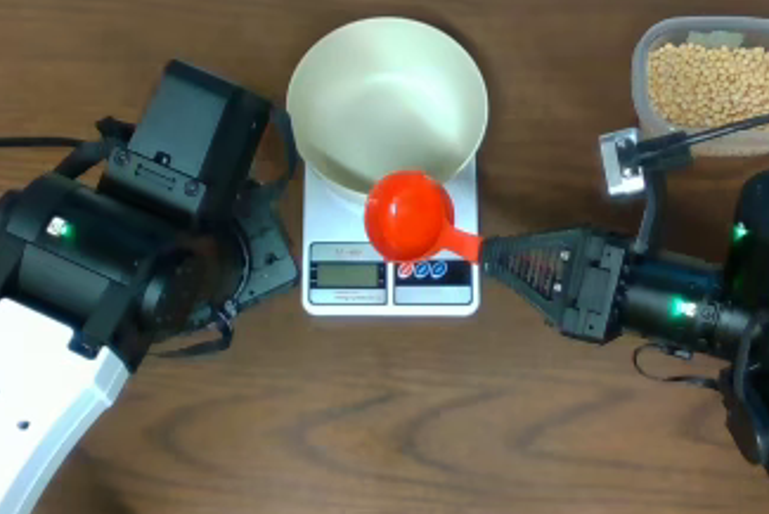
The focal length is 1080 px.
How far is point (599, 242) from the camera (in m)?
0.669
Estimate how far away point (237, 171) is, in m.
0.530
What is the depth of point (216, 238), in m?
0.570
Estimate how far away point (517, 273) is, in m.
0.708
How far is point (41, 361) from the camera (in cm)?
43.2
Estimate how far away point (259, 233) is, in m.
0.622
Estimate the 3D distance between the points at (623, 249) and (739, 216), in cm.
7.2
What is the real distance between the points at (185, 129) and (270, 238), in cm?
13.3
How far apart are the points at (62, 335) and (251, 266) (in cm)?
19.9
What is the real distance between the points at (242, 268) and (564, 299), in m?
0.211
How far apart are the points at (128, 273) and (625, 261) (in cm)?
32.6
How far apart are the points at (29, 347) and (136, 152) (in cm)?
11.5
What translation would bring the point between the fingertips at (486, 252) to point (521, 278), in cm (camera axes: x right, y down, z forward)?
2.0, 1.7, -1.9
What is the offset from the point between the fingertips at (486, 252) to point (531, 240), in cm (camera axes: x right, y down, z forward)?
2.6, -0.7, -2.3
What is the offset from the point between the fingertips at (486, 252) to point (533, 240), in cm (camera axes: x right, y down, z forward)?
2.7, -0.7, -2.4
